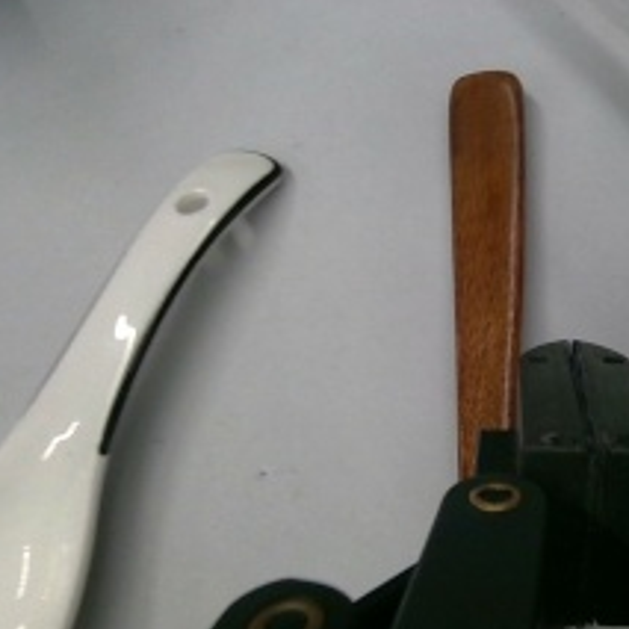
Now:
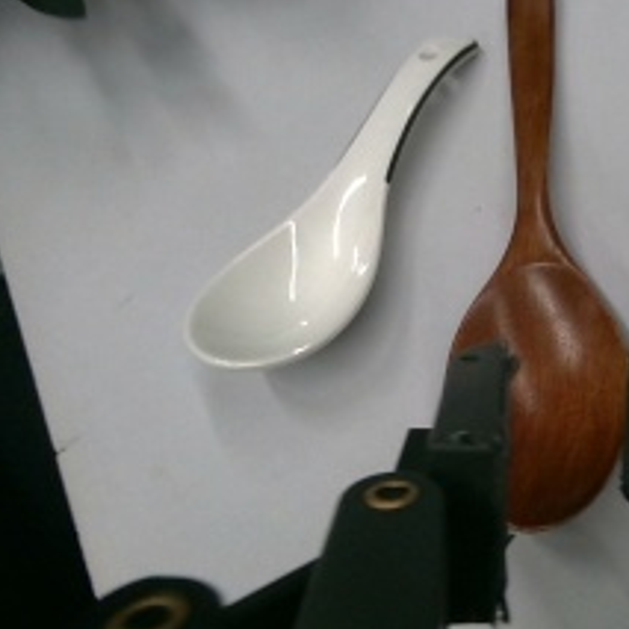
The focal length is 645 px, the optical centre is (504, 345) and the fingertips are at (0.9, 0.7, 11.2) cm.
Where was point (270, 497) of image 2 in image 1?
out of view
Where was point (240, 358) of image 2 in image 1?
out of view
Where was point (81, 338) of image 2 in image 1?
out of view
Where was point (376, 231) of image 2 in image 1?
[77, 538]
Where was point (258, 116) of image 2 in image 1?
out of view
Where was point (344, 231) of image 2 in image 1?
[28, 531]
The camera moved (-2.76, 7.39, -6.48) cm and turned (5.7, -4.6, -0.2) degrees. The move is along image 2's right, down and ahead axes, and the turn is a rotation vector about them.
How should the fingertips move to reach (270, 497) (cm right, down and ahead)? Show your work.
In image 1: out of view, so can't triangulate
Depth ≈ 15.4 cm
Right of the camera = (x - centre x) · depth / focal length = (270 - 504) · 15.4 / 645 = -5.6 cm
Down from the camera = (y - centre y) · depth / focal length = (497 - 345) · 15.4 / 645 = 3.6 cm
From the fingertips = (right, down, depth) - fingertips = (-5.6, 3.6, 15.4) - (0.9, 0.7, 11.2) = (-6.5, 2.9, 4.2) cm
If I closed now, would that point be between the fingertips? no
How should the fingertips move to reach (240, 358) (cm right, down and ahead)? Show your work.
In image 1: out of view, so can't triangulate
Depth ≈ 14.8 cm
Right of the camera = (x - centre x) · depth / focal length = (240 - 504) · 14.8 / 645 = -6.1 cm
Down from the camera = (y - centre y) · depth / focal length = (358 - 345) · 14.8 / 645 = 0.3 cm
From the fingertips = (right, down, depth) - fingertips = (-6.1, 0.3, 14.8) - (0.9, 0.7, 11.2) = (-7.0, -0.4, 3.6) cm
If I closed now, would that point be between the fingertips? no
